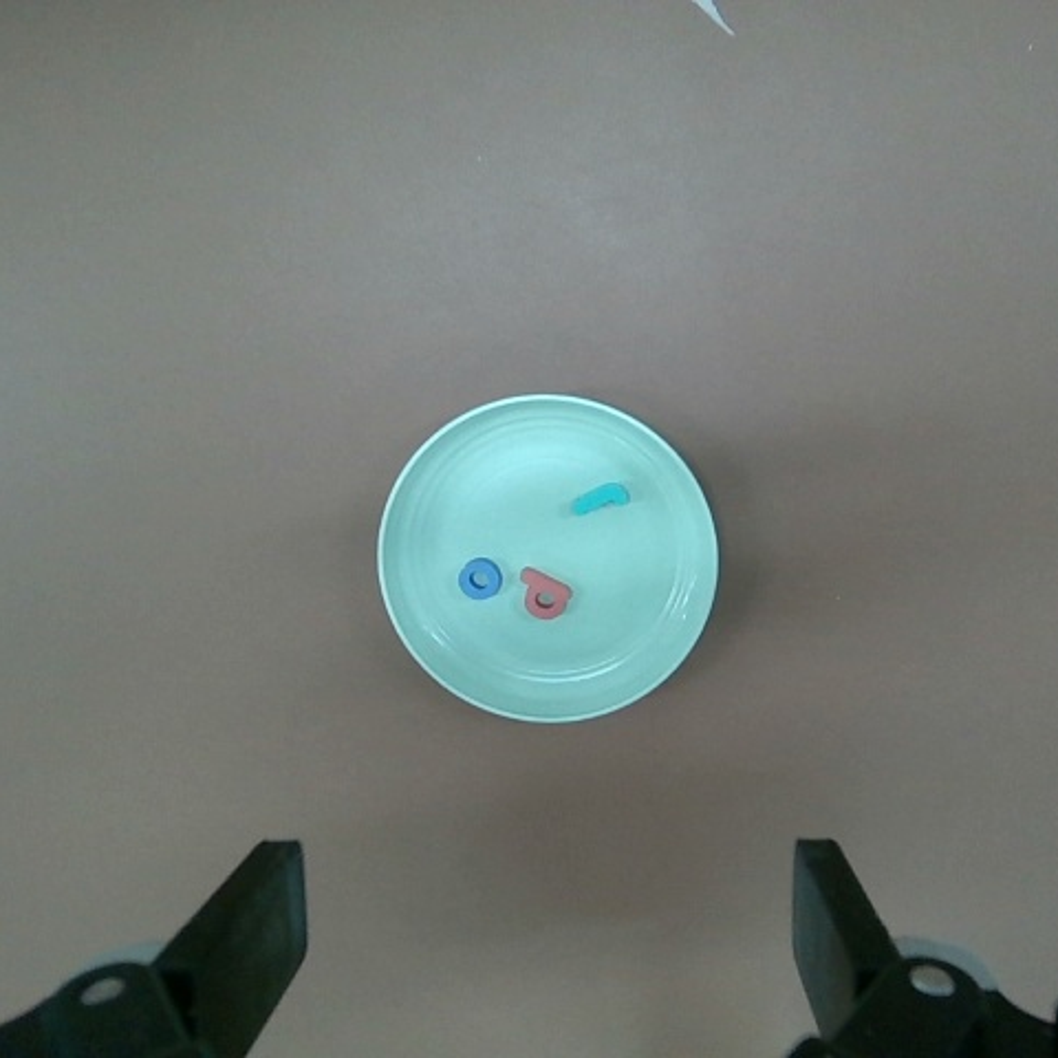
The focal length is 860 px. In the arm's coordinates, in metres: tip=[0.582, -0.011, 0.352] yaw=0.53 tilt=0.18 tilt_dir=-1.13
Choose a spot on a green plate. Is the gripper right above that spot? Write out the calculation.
Green plate: pixel (505, 486)
Spot straight below the gripper: (594, 483)
Gap right in the picture ≈ -0.053 m
Gap up in the picture ≈ -0.001 m
Picture right, in the arm's axes = (cos(yaw), sin(yaw)) = (cos(0.53), sin(0.53)) = (0.863, 0.506)
Picture up, in the arm's axes = (-sin(yaw), cos(yaw)) = (-0.506, 0.863)
Move = gap right × picture right + gap up × picture up = -0.053 × (0.863, 0.506) + (-0.001) × (-0.506, 0.863) = (-0.045, -0.028) m
New position = tip + move = (0.582, -0.011) + (-0.045, -0.028) = (0.537, -0.039) m
Length of the move = √((-0.045)² + (-0.028)²) = 0.053 m
Lined up (within 0.02 m)? 0.053 ≥ 0.02, so no
